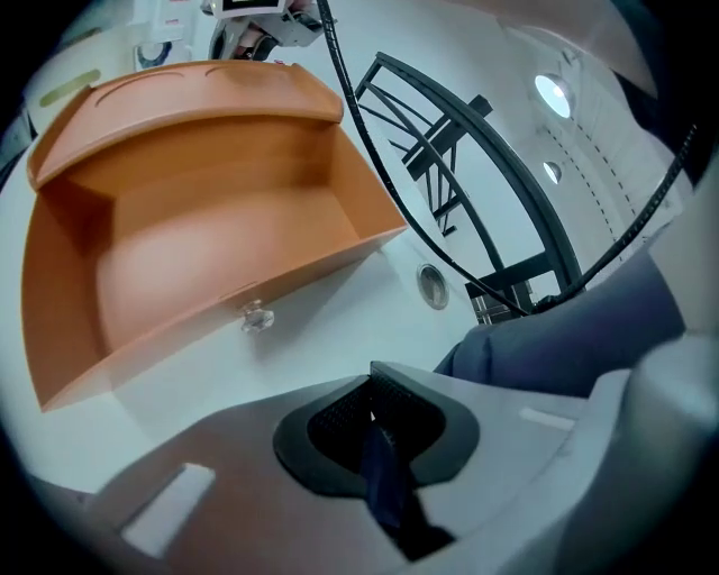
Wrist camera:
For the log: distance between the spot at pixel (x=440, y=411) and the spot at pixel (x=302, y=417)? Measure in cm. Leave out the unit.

5.4

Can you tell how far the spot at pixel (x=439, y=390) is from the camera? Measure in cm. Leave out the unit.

6.8

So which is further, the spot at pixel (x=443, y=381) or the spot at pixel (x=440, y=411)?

spot at pixel (x=443, y=381)

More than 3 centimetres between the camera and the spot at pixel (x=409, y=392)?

yes

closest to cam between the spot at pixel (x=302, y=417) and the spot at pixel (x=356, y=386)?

spot at pixel (x=302, y=417)

